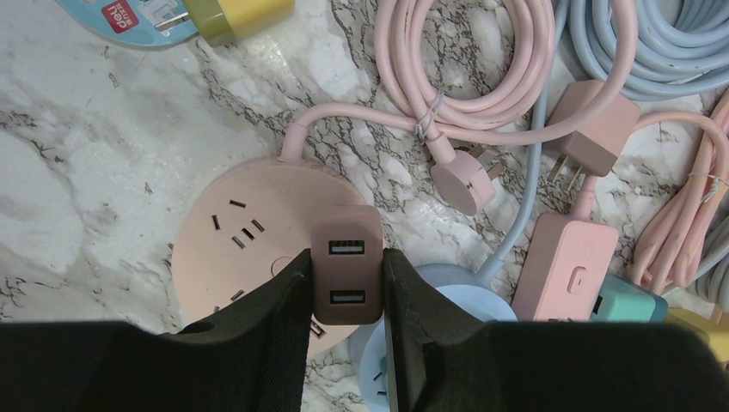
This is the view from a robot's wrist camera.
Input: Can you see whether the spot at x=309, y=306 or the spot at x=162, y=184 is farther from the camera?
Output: The spot at x=162, y=184
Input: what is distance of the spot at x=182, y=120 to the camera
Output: 188mm
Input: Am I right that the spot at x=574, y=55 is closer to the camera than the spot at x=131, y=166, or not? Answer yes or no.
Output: No
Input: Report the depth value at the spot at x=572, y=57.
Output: 220mm
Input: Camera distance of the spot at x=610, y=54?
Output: 199mm
